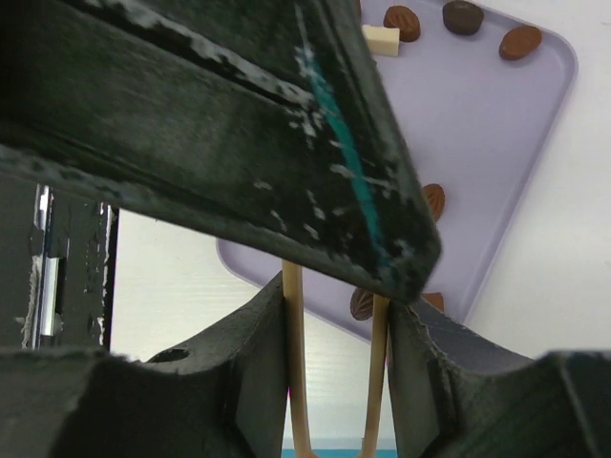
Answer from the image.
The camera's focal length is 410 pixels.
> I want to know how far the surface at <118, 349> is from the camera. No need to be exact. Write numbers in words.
Three hundred seventy-six millimetres
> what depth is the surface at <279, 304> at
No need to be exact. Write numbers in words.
One hundred ten millimetres
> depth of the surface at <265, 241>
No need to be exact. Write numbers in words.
Sixty-eight millimetres
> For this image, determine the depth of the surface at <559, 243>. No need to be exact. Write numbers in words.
Three hundred twenty-two millimetres
